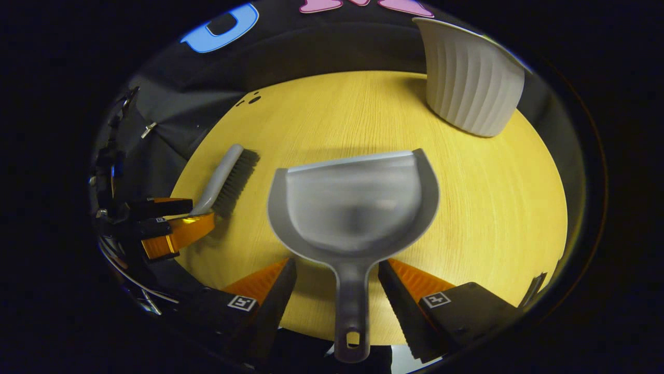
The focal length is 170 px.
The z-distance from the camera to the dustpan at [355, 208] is 17.6 cm.
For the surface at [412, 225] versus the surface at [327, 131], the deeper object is the surface at [327, 131].
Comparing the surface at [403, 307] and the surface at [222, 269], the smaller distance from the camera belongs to the surface at [403, 307].
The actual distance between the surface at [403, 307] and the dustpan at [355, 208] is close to 12.3 cm.
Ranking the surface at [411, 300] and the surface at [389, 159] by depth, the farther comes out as the surface at [389, 159].
